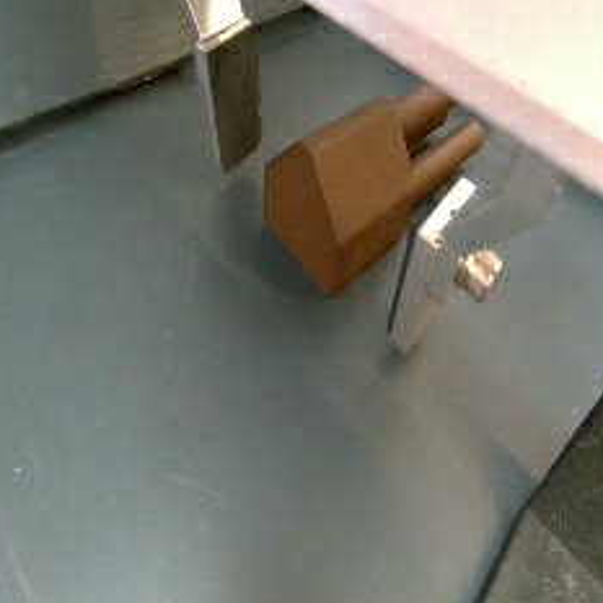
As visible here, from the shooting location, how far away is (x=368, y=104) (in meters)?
0.14

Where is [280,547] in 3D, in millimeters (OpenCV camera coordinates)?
(-5, 47, 102)

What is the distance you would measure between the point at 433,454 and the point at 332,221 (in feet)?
0.20

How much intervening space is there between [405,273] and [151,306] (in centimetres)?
8.3

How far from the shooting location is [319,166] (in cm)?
12.5

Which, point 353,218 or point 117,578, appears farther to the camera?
point 353,218

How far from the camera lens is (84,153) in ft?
0.56

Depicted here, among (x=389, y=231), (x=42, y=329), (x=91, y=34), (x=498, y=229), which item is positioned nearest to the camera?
(x=498, y=229)

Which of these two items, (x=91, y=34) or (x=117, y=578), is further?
(x=91, y=34)

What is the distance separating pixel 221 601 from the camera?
0.312 feet

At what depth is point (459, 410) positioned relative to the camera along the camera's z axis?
127 millimetres

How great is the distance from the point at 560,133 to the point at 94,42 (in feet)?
0.63

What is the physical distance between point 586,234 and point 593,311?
36mm

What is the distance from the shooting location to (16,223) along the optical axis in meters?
0.15

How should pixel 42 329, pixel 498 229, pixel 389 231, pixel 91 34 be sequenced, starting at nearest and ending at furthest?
pixel 498 229
pixel 42 329
pixel 389 231
pixel 91 34

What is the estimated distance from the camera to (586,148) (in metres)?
0.06

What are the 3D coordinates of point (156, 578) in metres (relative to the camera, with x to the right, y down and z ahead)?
(-0.035, 0.050, 0.096)

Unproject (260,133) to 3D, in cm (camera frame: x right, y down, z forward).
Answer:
(-1.7, -5.1, 16.3)

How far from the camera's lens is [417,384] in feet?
0.43

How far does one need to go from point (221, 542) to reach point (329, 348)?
0.06 metres

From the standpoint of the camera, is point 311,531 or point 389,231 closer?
point 311,531

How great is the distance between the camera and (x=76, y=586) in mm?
93

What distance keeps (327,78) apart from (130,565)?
0.20 meters
